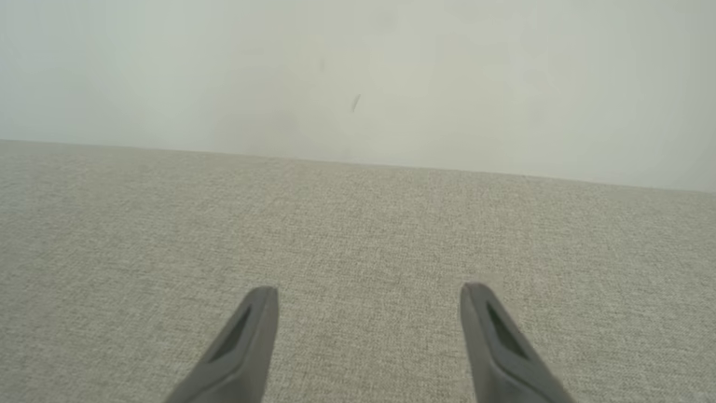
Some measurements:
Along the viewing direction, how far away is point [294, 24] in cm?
Approximately 46.8cm
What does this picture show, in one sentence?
It shows two grey gripper fingers in front of an empty, textured grey-beige surface and a pale wall.
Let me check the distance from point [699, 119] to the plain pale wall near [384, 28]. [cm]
Approximately 30.4cm
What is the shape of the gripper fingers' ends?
Narrow with rounded tips
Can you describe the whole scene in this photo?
A flat, grey-beige surface with a woven, fabric-like texture fills the lower part of the view, with a plain pale wall behind it that has a small dark mark. Two grey gripper fingers reach in from the bottom edge, with nothing held between them.
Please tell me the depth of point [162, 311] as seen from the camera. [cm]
Approximately 18.8cm
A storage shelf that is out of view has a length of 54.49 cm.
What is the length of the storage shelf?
54.49 cm
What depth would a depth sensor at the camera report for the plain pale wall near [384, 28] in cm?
Approximately 45.2cm
